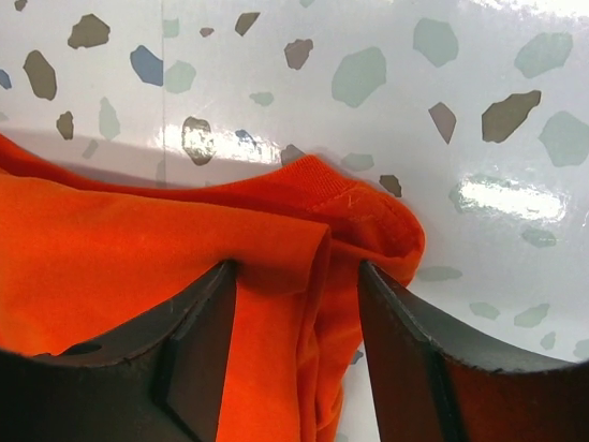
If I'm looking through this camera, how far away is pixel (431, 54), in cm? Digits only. 13
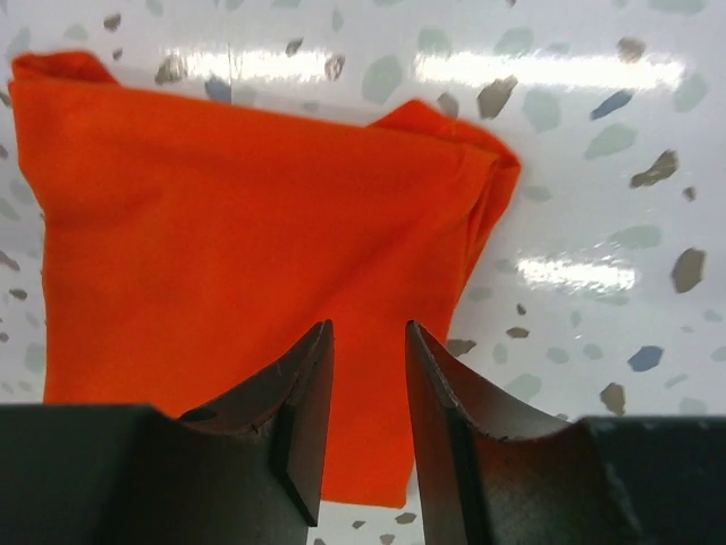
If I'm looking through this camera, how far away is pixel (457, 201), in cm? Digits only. 18
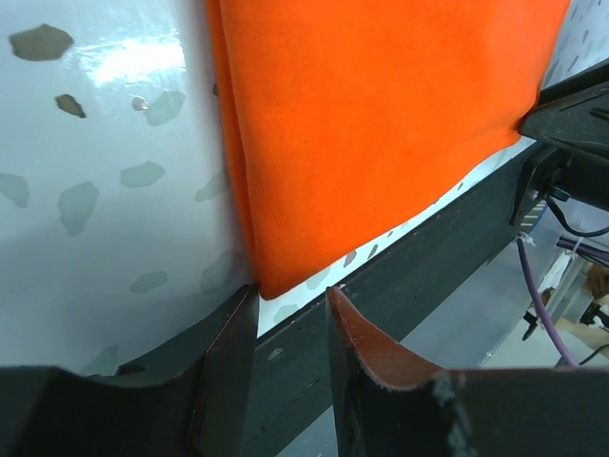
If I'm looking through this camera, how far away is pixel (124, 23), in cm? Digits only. 8
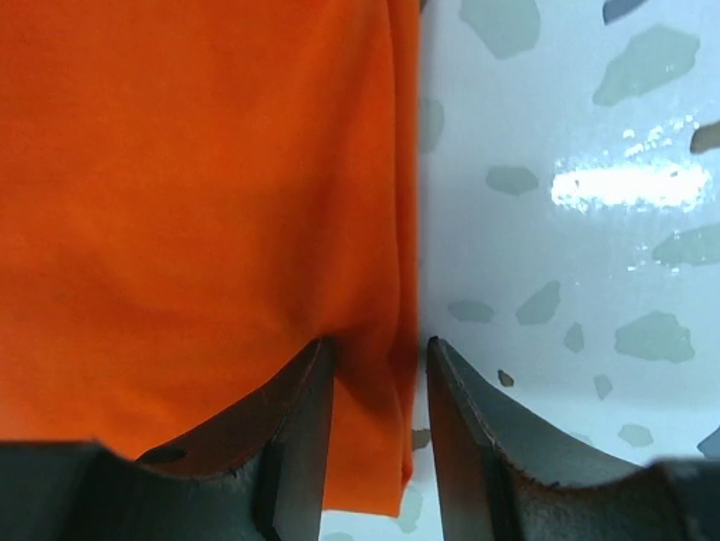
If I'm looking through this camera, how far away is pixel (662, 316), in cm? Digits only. 13
